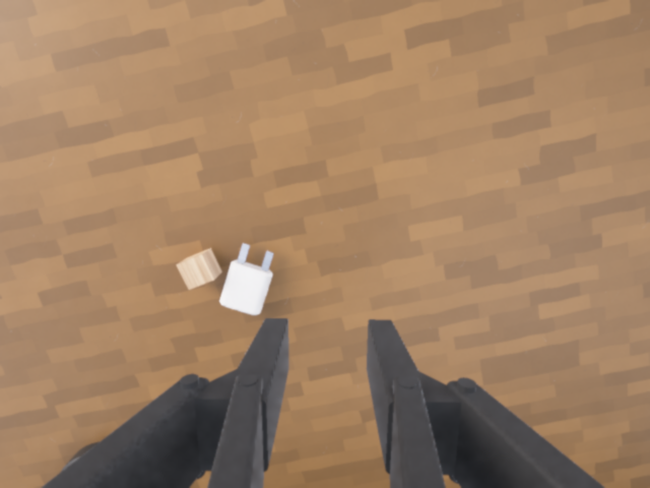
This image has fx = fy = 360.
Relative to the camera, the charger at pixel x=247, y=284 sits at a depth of 315mm.
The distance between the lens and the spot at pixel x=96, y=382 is 351mm.
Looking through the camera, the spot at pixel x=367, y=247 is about 325mm away.
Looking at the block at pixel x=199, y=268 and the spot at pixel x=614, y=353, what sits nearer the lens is the block at pixel x=199, y=268.
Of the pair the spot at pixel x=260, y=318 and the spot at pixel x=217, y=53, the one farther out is the spot at pixel x=260, y=318.
